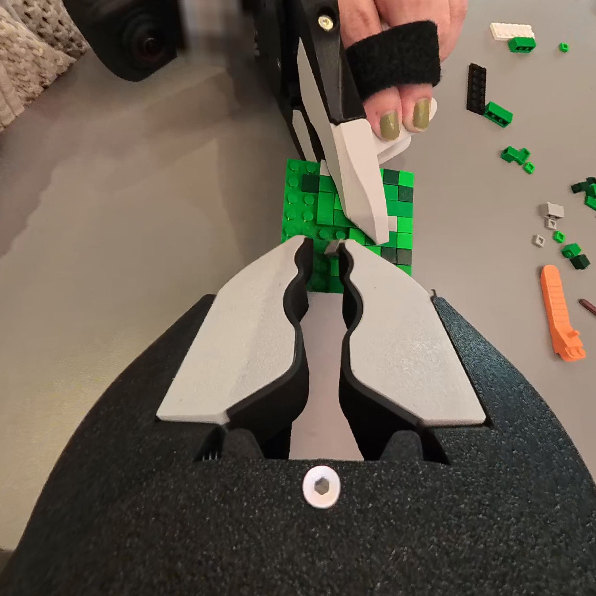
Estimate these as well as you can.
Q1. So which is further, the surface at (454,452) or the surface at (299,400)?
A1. surface at (299,400)

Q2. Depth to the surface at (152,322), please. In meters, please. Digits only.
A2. 0.19

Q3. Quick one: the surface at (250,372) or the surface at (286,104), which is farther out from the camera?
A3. surface at (286,104)

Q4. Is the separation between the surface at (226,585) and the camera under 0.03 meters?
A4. No

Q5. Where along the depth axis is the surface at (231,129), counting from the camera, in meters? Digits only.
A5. 0.21

